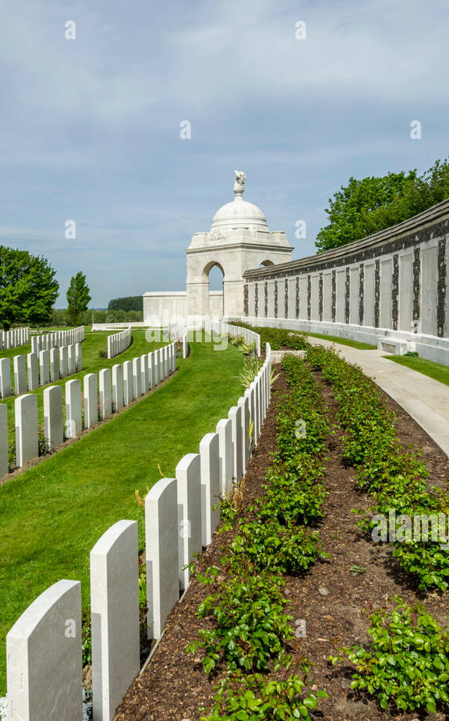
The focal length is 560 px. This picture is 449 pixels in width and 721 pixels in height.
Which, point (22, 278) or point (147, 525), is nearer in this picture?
point (147, 525)

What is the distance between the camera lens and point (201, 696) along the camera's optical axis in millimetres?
3328

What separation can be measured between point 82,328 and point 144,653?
34.5m

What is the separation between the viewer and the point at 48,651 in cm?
246

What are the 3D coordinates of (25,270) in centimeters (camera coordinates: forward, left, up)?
(6163, 2234, 1012)

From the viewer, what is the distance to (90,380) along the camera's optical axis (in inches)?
455

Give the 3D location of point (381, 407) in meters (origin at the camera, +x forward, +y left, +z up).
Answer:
(9.51, -2.59, -0.79)

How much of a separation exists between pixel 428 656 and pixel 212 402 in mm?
11041

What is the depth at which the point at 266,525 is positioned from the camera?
517 centimetres

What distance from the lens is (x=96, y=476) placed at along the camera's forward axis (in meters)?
8.19

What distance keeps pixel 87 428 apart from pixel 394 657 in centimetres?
896

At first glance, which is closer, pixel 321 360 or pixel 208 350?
pixel 321 360

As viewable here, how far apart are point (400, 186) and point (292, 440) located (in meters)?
52.4

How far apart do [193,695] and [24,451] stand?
604cm

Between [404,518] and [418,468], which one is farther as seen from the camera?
[418,468]

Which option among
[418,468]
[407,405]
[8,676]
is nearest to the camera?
[8,676]

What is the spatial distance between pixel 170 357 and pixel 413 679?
673 inches

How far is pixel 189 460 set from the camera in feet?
15.5

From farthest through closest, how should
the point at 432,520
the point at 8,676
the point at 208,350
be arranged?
the point at 208,350 > the point at 432,520 > the point at 8,676

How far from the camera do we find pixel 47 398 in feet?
31.1

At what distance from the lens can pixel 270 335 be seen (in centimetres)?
2381

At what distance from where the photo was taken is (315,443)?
25.6ft

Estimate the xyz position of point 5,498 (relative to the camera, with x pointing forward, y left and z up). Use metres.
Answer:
(7.22, 2.90, -1.83)
